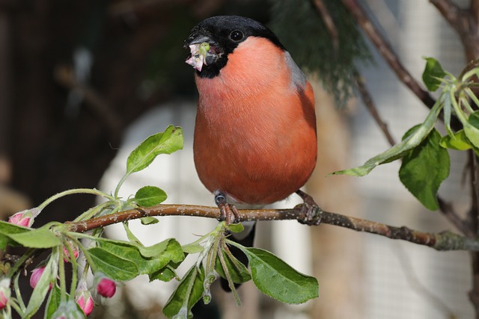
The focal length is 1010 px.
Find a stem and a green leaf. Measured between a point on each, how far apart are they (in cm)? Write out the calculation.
Stem: at (73, 192), depth ~ 49.4 cm
Green leaf: at (397, 147), depth ~ 52.2 cm
Gap across the image ~ 16.4 cm
Depth gap = 52.2 - 49.4 = 2.8 cm
Distance = sqrt(gap across the image**2 + depth gap**2) = sqrt(16.4**2 + 2.8**2) = 16.6 cm
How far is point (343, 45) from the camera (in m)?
0.709
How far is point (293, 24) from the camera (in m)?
0.726
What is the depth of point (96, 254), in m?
0.475
